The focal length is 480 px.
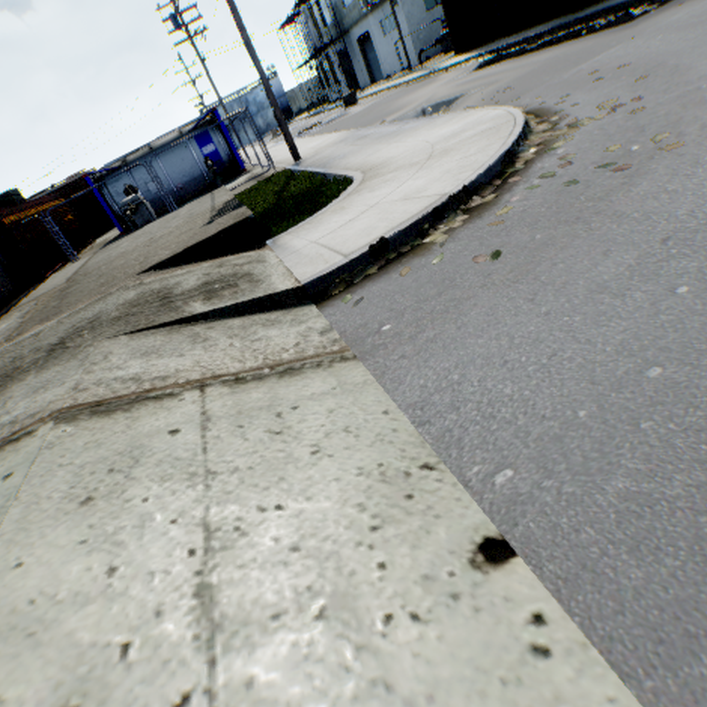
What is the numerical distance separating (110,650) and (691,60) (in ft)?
31.4

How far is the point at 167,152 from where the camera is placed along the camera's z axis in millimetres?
22464

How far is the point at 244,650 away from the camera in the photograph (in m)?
1.66

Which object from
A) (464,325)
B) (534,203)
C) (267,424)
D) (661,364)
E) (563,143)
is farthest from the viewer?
(563,143)

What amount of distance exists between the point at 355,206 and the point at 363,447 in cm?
543

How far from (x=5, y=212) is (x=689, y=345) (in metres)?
21.7

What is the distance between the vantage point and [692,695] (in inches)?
56.1

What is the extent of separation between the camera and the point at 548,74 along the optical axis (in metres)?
11.5

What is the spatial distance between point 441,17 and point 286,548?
134 feet

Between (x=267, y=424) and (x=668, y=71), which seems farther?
(x=668, y=71)

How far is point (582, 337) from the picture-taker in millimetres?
2997

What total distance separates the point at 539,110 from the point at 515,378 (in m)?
7.57

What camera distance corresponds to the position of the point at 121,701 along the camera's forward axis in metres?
1.51

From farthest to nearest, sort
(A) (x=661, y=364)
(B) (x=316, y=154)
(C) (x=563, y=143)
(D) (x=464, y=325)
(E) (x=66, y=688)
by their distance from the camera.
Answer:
1. (B) (x=316, y=154)
2. (C) (x=563, y=143)
3. (D) (x=464, y=325)
4. (A) (x=661, y=364)
5. (E) (x=66, y=688)

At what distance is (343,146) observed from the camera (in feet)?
48.2

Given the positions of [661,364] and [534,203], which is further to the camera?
[534,203]

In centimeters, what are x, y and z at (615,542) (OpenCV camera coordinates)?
(99, 72, 188)

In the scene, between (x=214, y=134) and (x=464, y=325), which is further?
(x=214, y=134)

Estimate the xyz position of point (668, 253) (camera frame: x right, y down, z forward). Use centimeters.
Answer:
(209, -66, 341)

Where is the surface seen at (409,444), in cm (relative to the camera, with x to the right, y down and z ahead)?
(31, 52, 273)

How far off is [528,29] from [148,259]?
22035 millimetres

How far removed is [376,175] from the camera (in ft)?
28.9

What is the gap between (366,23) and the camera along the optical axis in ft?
136
